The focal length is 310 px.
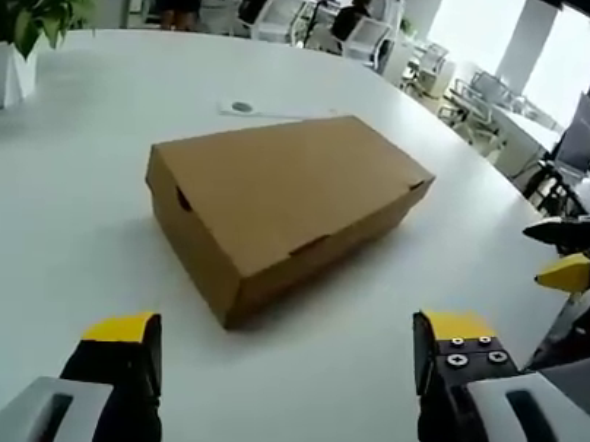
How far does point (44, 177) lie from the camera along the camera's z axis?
28.2 centimetres

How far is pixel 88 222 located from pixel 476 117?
4.34 metres

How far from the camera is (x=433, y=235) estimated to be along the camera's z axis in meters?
0.43

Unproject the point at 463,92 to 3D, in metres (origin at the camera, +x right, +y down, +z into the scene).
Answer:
(2.490, -1.795, 3.737)

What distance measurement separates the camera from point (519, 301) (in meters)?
0.37

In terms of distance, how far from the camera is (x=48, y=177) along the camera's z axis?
0.28 m

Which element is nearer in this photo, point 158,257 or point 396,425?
point 396,425

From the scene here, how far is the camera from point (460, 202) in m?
0.53

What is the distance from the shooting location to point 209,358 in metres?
0.22

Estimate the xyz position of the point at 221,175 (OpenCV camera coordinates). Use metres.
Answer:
(-0.060, -0.036, 0.246)

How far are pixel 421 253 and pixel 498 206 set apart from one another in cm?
34.1

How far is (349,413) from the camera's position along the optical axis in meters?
0.22

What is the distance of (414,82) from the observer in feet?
14.51

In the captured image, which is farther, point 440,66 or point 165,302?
point 440,66

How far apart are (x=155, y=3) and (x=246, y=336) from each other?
9.587ft

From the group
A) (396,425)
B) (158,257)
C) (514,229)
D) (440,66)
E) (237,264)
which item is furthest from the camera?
(440,66)

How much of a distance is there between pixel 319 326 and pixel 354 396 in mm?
75
